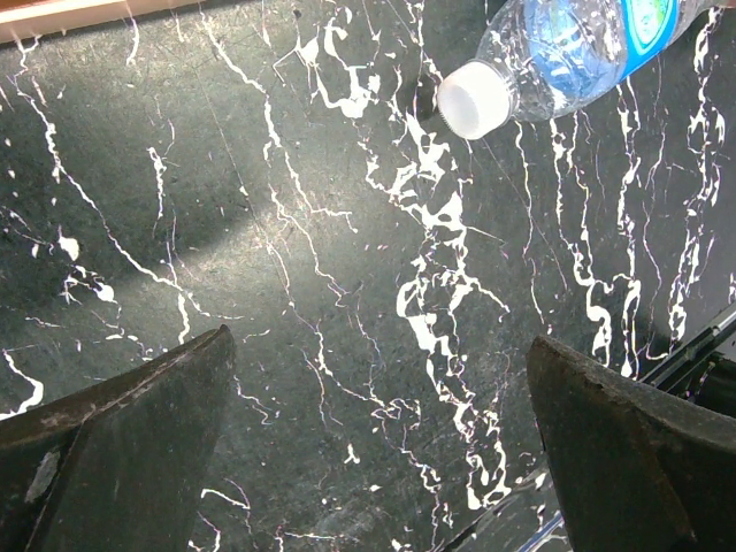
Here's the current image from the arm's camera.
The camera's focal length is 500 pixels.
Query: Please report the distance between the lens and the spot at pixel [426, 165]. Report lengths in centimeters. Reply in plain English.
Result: The estimated depth of the spot at pixel [426, 165] from the camera is 25.9 cm.
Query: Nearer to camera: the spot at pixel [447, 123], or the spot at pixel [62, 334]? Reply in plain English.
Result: In the depth comparison of the spot at pixel [447, 123] and the spot at pixel [62, 334], the closer one is the spot at pixel [62, 334].
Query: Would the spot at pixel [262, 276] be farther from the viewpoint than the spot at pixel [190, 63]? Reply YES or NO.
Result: YES
